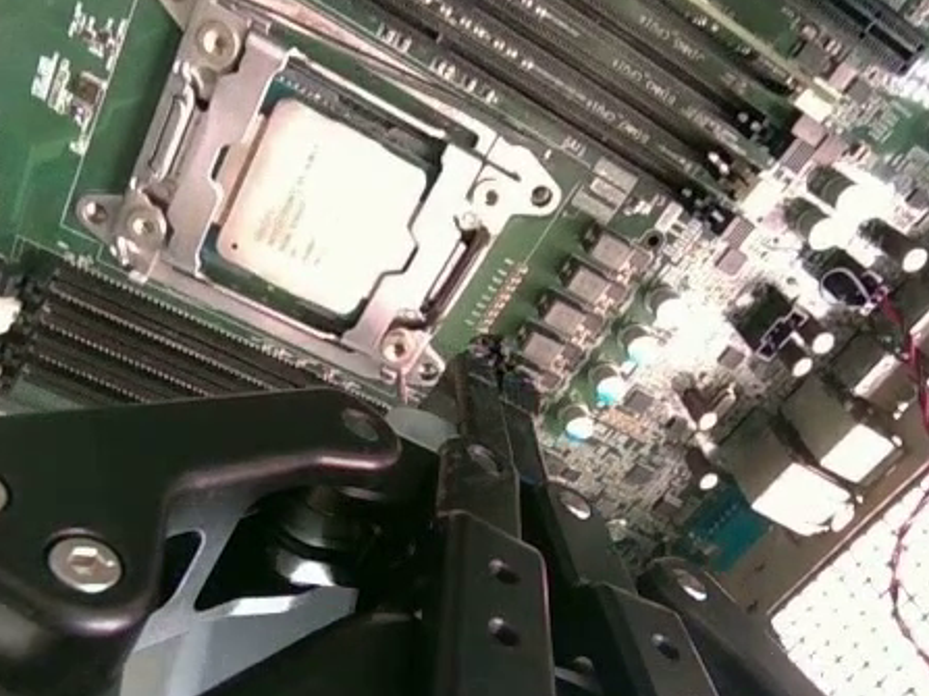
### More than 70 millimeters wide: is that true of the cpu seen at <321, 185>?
No.

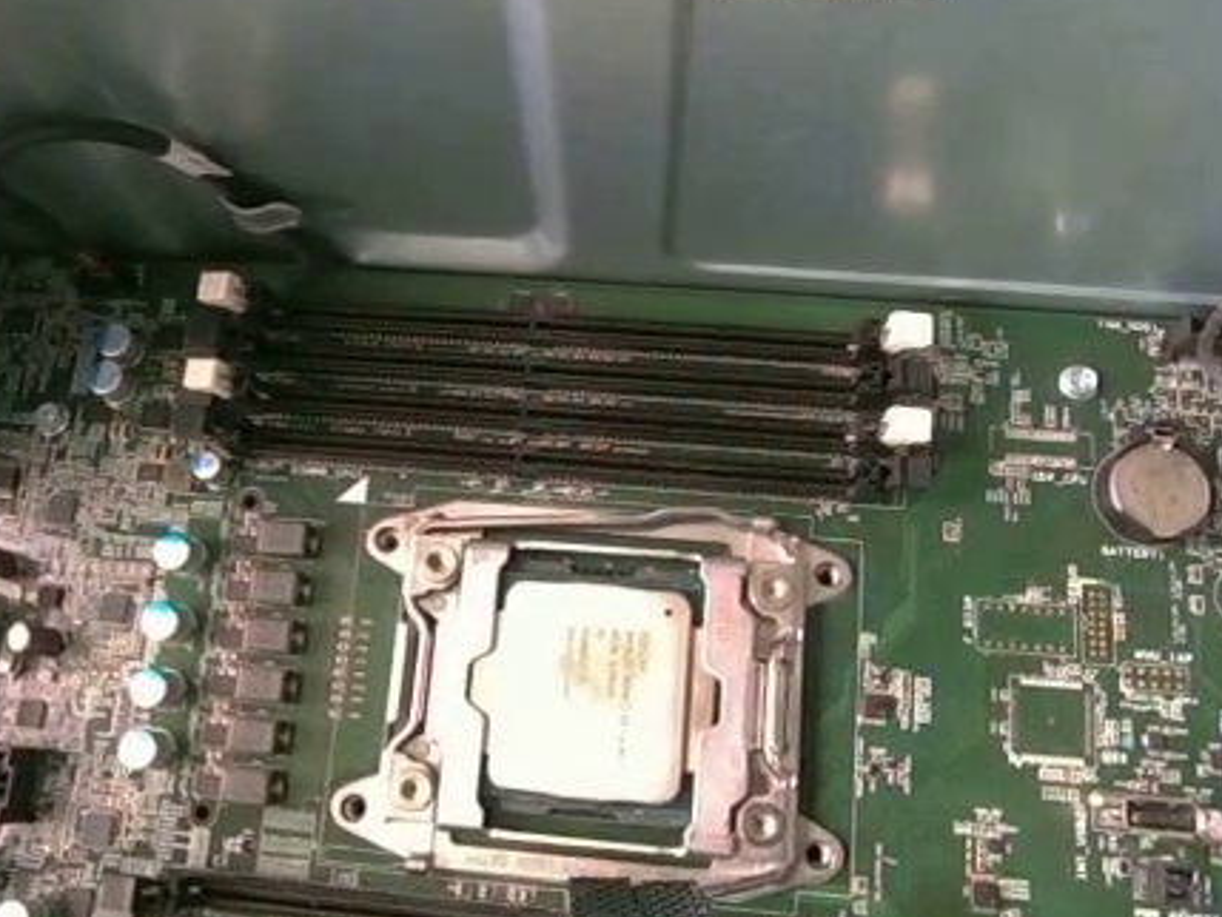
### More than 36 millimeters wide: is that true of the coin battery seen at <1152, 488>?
No.

